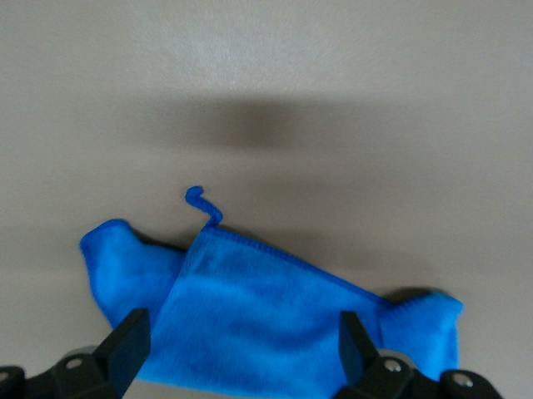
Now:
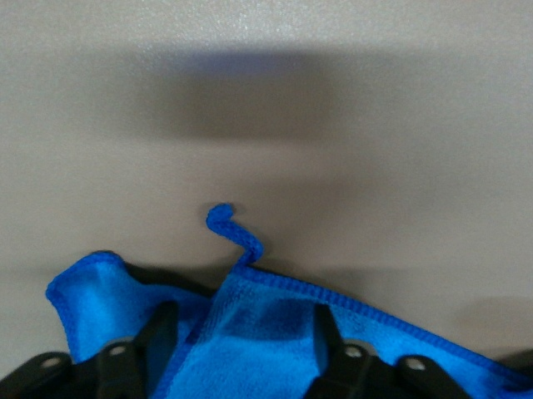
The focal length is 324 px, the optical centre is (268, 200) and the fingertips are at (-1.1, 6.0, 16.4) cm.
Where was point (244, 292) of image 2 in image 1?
[208, 241]
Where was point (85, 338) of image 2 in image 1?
[101, 278]
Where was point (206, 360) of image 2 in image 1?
[184, 296]
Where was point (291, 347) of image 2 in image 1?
[241, 284]
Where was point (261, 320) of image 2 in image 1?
[221, 263]
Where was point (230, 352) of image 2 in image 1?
[200, 289]
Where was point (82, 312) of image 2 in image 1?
[101, 260]
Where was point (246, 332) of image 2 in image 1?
[211, 273]
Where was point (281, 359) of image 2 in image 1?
[235, 294]
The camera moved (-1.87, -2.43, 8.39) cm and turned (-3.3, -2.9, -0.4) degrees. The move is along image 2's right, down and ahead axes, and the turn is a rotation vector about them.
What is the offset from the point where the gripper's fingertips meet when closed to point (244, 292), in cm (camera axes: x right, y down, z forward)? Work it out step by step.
Match in image 1: (208, 241)
Lens distortion: small
With the camera's turn undone = (208, 241) rotated by (3.3, 2.9, 0.4) degrees = (225, 222)
Shift in y = 222 − 292 = -70 px
Pixels from centre = 222 − 200 = 22 px
Depth = (focal length × move down − pixels from centre × move ahead) / shift = (324 × (-2.43) − 22 × 8.39) / (-70) = (-787.32 − 184.58) / (-70) = -971.9 / (-70) = 13.9 cm
Right of the camera = (x − centre x) × depth / focal length = (244 − 268) × 13.9 / 324 = -1.0 cm
Down from the camera = (y − centre y) × depth / focal length = (292 − 200) × 13.9 / 324 = 3.9 cm
Offset = (right, down, depth) − fingertips = (-1.0, 3.9, 13.9) − (-1.1, 6.0, 16.4) = (0.1, -2.1, -2.5) cm
Between the fingers? no
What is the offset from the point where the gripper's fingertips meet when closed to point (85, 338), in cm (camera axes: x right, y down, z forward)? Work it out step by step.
Match in image 1: (101, 278)
Lens distortion: small
With the camera's turn undone = (101, 278) rotated by (3.3, 2.9, 0.4) degrees = (123, 256)
Shift in y = 256 − 338 = -82 px
Pixels from centre = 256 − 200 = 56 px
Depth = (focal length × move down − pixels from centre × move ahead) / shift = (324 × (-2.43) − 56 × 8.39) / (-82) = (-787.32 − 469.84) / (-82) = -1257.16 / (-82) = 15.3 cm
Right of the camera ≈ -8.7 cm
Down from the camera ≈ 6.7 cm
Offset = (right, down, depth) − fingertips = (-8.7, 6.7, 15.3) − (-1.1, 6.0, 16.4) = (-7.6, 0.7, -1.1) cm
Between the fingers? no
